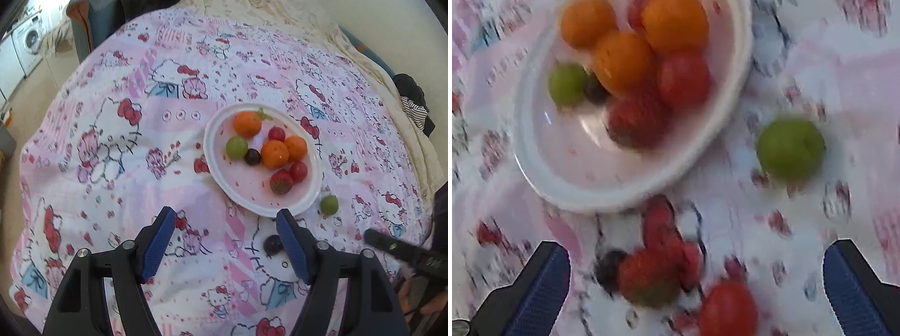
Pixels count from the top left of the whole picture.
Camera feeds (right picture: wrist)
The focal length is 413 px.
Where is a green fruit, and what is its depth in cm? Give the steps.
Location: (790, 147)
Opposite edges: (791, 114), (791, 185)
Apparent size = 185 − 114 = 71 px
Real size ≈ 3.3 cm
Depth = focal length × real size / apparent size = 413 × 3.3 / 71 = 19.2 cm
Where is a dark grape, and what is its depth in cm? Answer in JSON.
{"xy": [611, 266], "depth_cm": 22.4}
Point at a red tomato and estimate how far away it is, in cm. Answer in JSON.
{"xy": [728, 316], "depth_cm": 16.8}
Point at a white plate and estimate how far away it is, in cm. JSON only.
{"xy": [553, 183], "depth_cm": 26.1}
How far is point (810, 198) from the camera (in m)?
0.19
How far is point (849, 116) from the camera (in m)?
0.19
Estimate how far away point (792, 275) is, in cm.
18.3
